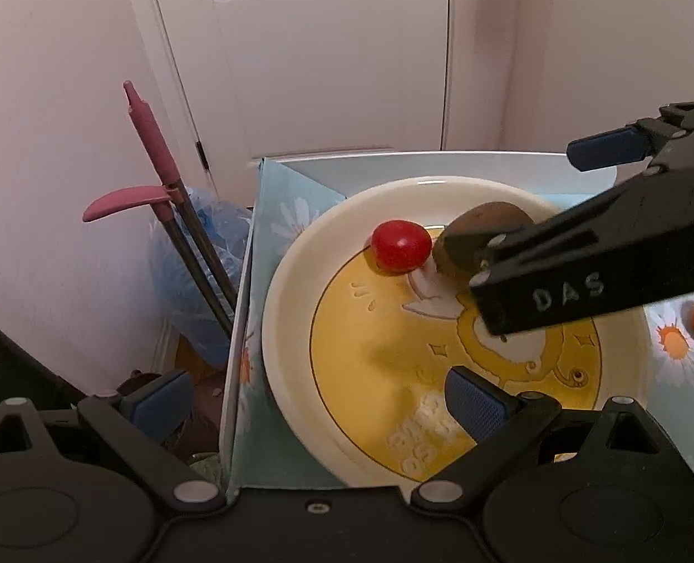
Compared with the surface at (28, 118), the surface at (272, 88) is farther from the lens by 56.9cm.
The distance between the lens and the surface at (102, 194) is 78.3cm.
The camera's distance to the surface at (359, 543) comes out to 5.1cm.
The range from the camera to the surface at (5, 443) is 6.5cm.
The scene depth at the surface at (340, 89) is 110.0cm.
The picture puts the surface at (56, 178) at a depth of 61.6cm.
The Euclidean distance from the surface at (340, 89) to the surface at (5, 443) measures 119.2cm.
